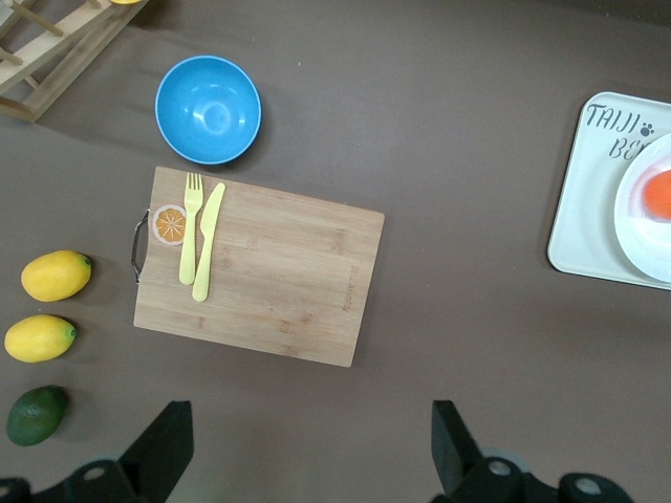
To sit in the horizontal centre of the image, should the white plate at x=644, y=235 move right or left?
Left.
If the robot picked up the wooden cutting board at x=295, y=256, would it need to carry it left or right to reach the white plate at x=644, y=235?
Right.
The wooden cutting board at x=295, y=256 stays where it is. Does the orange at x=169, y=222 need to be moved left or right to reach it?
Right.
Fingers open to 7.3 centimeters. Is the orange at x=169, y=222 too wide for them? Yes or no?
No.
